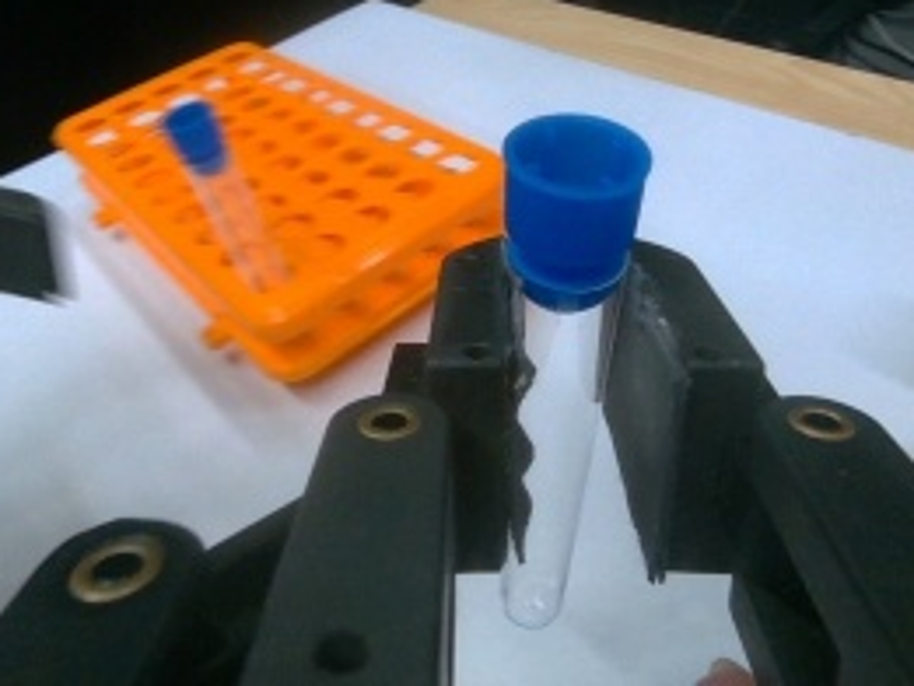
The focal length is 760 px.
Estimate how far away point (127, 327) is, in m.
0.34
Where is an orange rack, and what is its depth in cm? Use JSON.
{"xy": [376, 187], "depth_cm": 31.3}
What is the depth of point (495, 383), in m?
0.07
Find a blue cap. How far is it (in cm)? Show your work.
Location: (576, 155)
Endpoints: (577, 117), (577, 309)
Span in pixels = 309 - 117 = 192 px
Actual span ≈ 2.0 cm
Distance from the camera = focal length × actual span / span in pixels = 760 × 2.0 / 192 = 7.9 cm
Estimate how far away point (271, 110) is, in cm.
38.6
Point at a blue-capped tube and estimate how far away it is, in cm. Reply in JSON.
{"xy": [222, 187], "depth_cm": 24.1}
